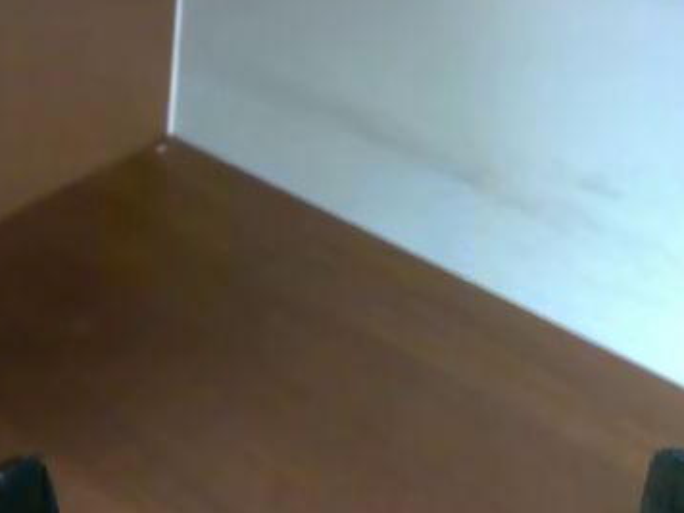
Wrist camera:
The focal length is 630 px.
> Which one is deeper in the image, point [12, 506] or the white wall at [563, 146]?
When the white wall at [563, 146] and point [12, 506] are compared by camera distance, the farther is the white wall at [563, 146].
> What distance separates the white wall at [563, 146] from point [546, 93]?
The actual distance between the white wall at [563, 146] and point [546, 93] is close to 5.5 cm.
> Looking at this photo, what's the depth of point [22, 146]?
Point [22, 146] lies at roughly 62.9 cm from the camera.
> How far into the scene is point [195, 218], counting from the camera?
The distance between the camera and point [195, 218] comes out to 70.8 cm.
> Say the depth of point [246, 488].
Measured from the camera, point [246, 488] is 46.9 cm away.
